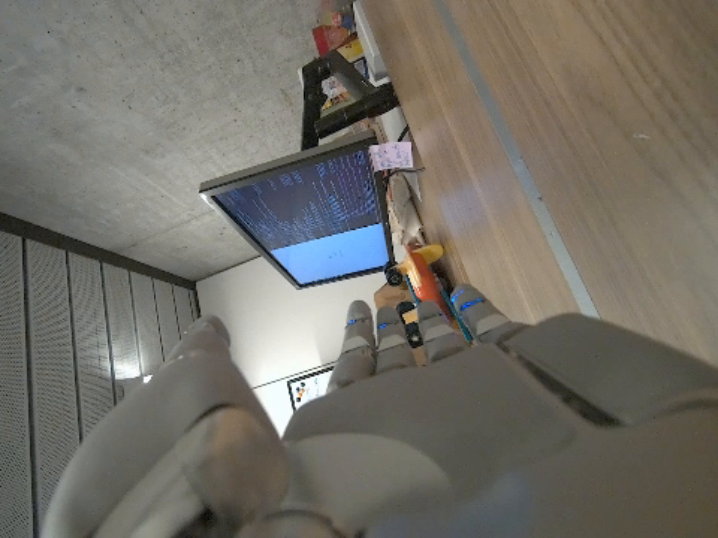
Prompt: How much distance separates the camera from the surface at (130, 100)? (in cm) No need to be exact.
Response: 113 cm

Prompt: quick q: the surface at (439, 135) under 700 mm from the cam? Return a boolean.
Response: true

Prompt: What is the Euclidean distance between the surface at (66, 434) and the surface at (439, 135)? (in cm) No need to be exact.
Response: 183 cm

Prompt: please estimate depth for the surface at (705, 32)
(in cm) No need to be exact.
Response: 13 cm

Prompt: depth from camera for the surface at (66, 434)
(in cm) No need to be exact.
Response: 129 cm

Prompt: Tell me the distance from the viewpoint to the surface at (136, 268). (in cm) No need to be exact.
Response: 206 cm

